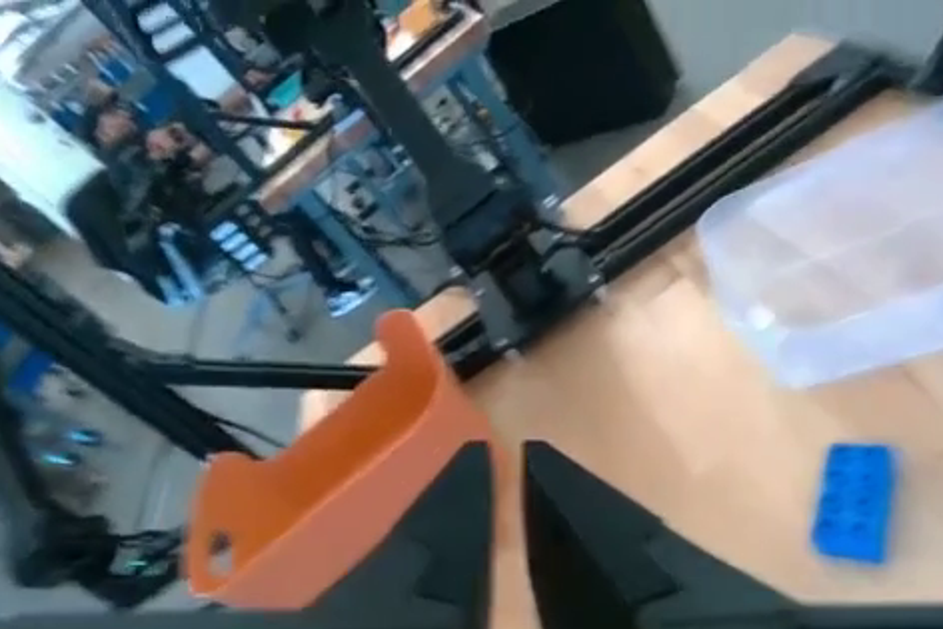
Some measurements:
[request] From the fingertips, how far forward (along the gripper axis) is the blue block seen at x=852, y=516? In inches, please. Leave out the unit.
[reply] 7.7
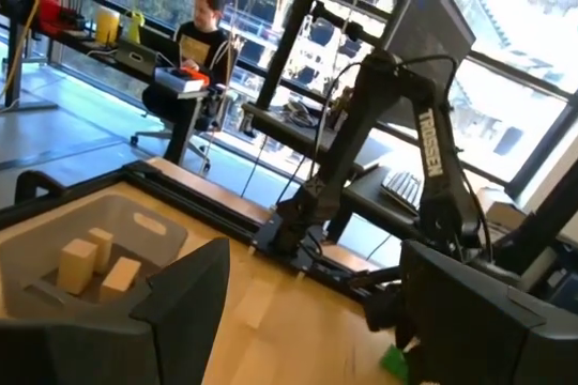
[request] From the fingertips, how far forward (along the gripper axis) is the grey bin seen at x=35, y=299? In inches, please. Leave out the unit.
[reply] 8.6
